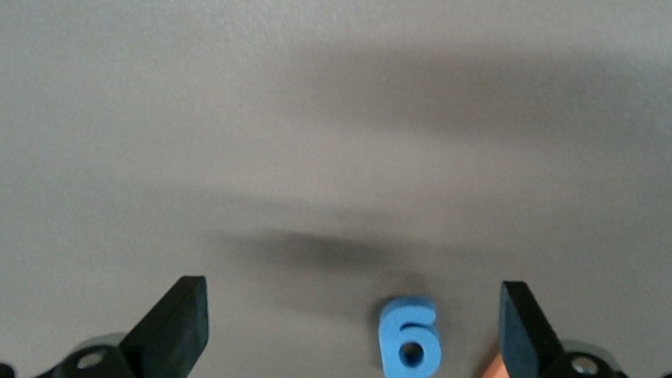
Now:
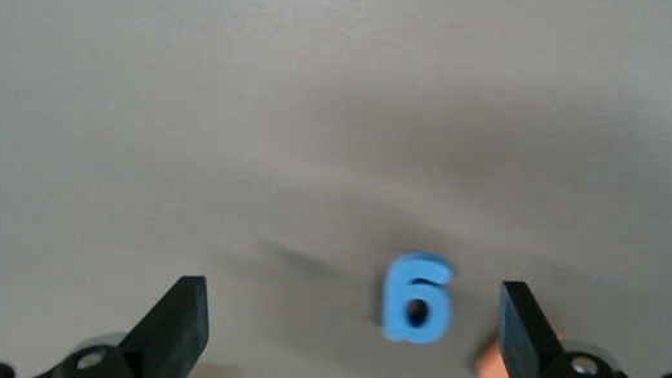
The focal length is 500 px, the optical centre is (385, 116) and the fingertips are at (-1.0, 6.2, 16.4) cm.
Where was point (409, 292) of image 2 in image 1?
[402, 335]
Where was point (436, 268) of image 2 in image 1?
[424, 311]
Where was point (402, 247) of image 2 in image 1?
[391, 292]
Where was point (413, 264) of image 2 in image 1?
[402, 310]
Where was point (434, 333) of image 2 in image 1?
[431, 369]
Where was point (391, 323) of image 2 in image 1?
[389, 365]
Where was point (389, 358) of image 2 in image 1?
out of view
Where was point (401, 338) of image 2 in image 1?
out of view
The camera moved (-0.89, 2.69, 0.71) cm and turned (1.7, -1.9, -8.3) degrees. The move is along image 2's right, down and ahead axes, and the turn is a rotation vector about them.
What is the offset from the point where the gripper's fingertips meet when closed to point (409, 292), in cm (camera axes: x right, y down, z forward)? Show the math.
Same point in image 1: (402, 335)
Lens distortion: small
Corrected for the turn = (402, 335) rotated by (-1.7, 1.9, 8.3) degrees = (386, 354)
Shift in y = 354 − 292 = 62 px
Pixels from centre = 354 − 116 = 238 px
Depth = (focal length × move down − pixels from centre × move ahead) / shift = (500 × 2.69 − 238 × 0.71) / 62 = (1345 − 168.98) / 62 = 1176.02 / 62 = 19.0 cm
Right of the camera = (x − centre x) × depth / focal length = (409 − 385) × 19.0 / 500 = 0.9 cm
Down from the camera = (y − centre y) × depth / focal length = (292 − 116) × 19.0 / 500 = 6.7 cm
Offset = (right, down, depth) − fingertips = (0.9, 6.7, 19.0) − (-1.0, 6.2, 16.4) = (1.9, 0.5, 2.6) cm
Between the fingers? no
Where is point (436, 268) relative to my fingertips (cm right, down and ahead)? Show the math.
Same point in image 1: (424, 311)
Lens distortion: small
Corrected for the turn = (424, 311) rotated by (-1.7, 1.9, 8.3) degrees = (411, 334)
Shift in y = 334 − 268 = 66 px
Pixels from centre = 334 − 116 = 218 px
Depth = (focal length × move down − pixels from centre × move ahead) / shift = (500 × 2.69 − 218 × 0.71) / 66 = (1345 − 154.78) / 66 = 1190.22 / 66 = 18.0 cm
Right of the camera = (x − centre x) × depth / focal length = (436 − 385) × 18.0 / 500 = 1.8 cm
Down from the camera = (y − centre y) × depth / focal length = (268 − 116) × 18.0 / 500 = 5.5 cm
Offset = (right, down, depth) − fingertips = (1.8, 5.5, 18.0) − (-1.0, 6.2, 16.4) = (2.8, -0.7, 1.6) cm
Between the fingers? no
